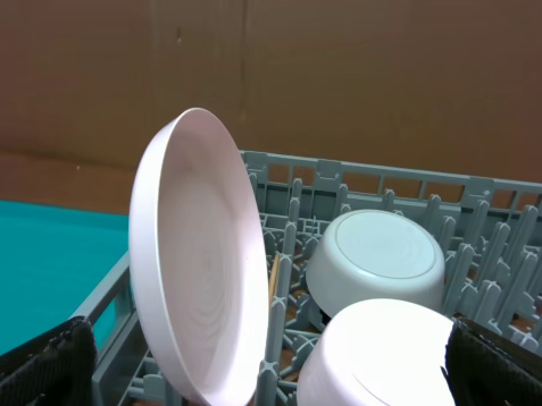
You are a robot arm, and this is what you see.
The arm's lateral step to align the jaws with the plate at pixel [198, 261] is 0.05 m left.
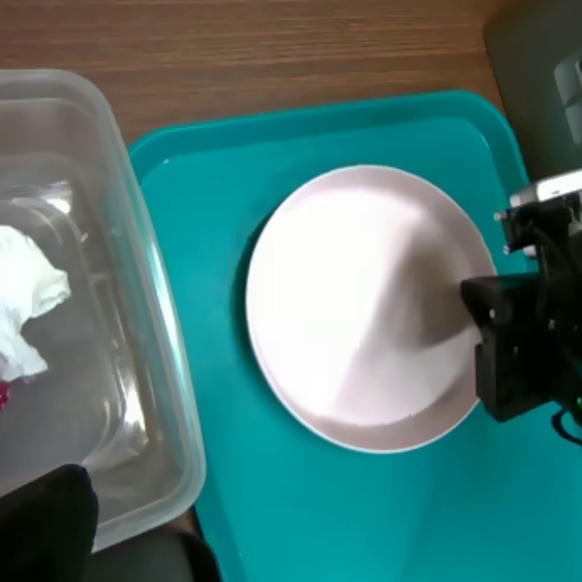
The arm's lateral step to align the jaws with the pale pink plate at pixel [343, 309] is 0.01 m left.
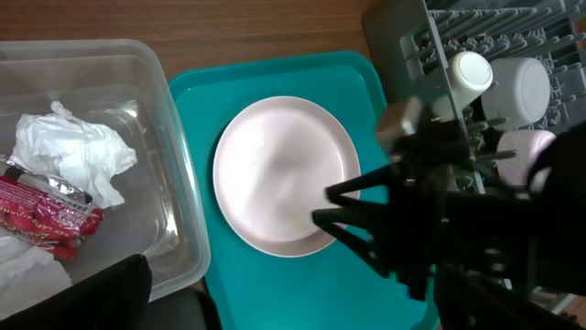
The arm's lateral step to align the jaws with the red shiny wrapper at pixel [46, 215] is 0.19 m left.
